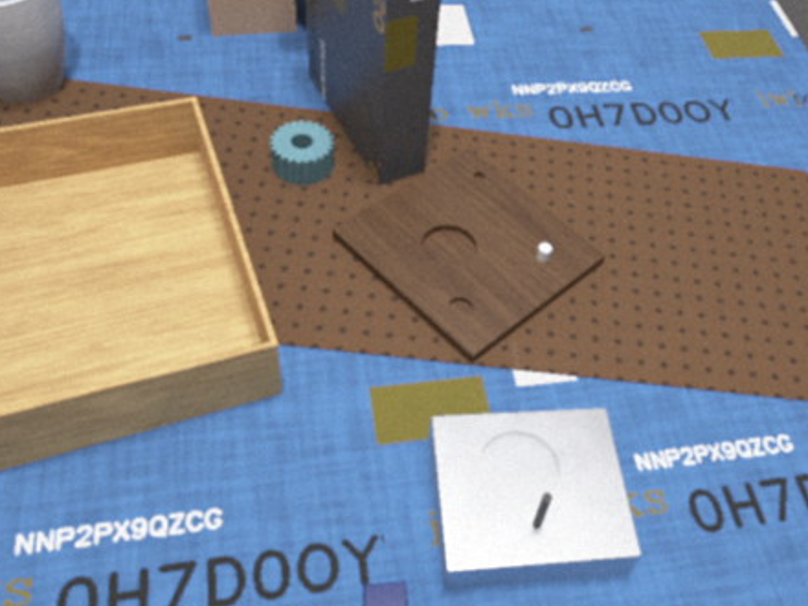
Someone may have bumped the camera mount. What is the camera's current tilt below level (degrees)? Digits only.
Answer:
52
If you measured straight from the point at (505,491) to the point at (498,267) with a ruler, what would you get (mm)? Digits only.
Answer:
159
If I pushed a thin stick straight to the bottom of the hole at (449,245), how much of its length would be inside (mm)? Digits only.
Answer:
5
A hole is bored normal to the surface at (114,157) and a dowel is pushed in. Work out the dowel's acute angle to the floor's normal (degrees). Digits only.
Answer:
89
